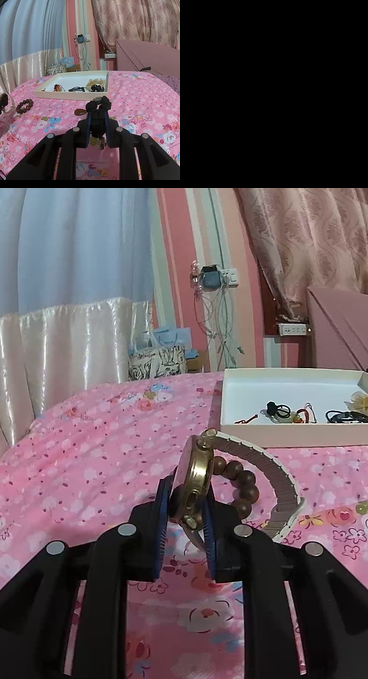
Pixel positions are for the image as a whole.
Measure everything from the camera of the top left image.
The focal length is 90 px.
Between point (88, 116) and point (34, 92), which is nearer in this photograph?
point (88, 116)

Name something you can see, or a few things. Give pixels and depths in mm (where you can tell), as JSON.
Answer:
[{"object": "black braided cord ornament", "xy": [98, 111]}, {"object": "pink headboard", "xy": [152, 58], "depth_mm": 862}, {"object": "brown teardrop stone", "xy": [81, 111], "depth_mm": 235}, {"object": "white tray", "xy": [70, 96], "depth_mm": 294}, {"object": "brown bead bracelet", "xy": [24, 105]}]

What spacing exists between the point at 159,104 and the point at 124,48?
0.932 metres

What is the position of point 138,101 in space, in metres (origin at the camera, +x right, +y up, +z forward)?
(0.153, -0.038, 0.237)

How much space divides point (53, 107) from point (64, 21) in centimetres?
128.9

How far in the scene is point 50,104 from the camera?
0.289 meters

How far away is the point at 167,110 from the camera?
0.171 meters

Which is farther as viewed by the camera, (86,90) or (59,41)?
(59,41)

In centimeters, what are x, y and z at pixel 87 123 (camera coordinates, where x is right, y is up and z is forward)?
(-0.4, -3.7, 8.9)

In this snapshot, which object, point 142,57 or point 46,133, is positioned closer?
point 46,133

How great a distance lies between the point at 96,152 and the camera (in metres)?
0.124

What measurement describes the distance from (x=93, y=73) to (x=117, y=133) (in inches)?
17.12

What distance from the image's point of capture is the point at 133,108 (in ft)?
0.711

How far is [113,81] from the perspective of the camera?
0.389 metres

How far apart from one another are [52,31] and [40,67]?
0.539 m

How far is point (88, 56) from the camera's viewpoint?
1138 mm

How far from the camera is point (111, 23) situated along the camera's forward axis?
82.8 cm

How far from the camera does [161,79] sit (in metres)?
0.641
